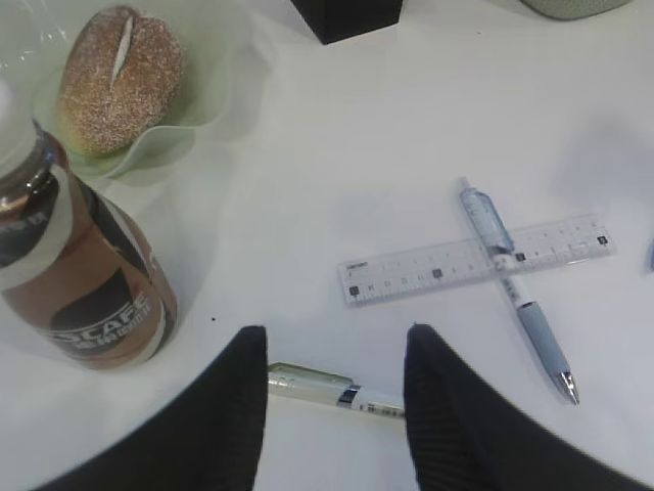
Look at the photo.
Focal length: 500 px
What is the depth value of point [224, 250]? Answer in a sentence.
The range from the camera to point [224, 250] is 0.301 metres.
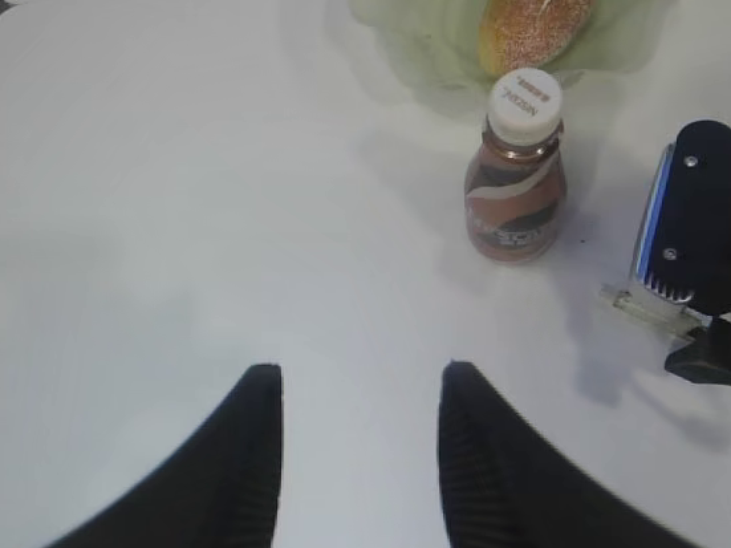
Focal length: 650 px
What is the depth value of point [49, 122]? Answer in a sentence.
The range from the camera to point [49, 122] is 0.532 metres.
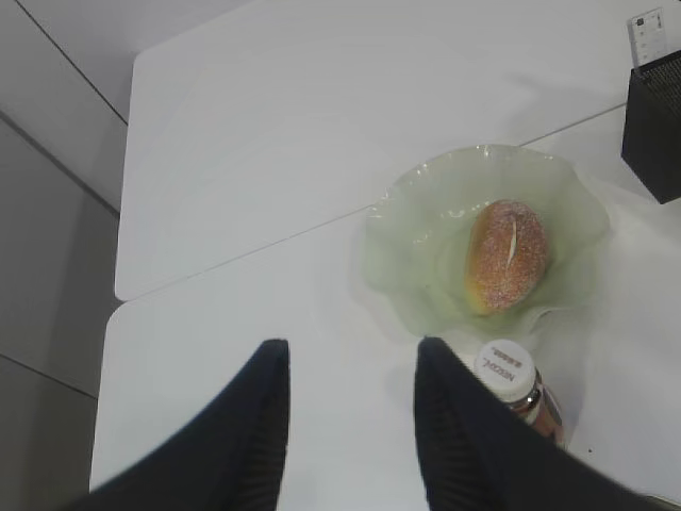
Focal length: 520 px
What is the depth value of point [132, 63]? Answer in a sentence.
The range from the camera to point [132, 63] is 1.059 metres.
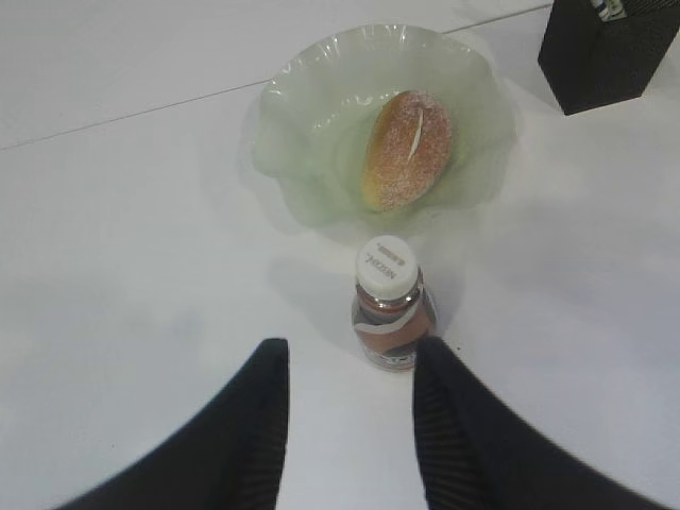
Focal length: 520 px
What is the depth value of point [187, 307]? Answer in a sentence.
The range from the camera to point [187, 307] is 0.449 metres.
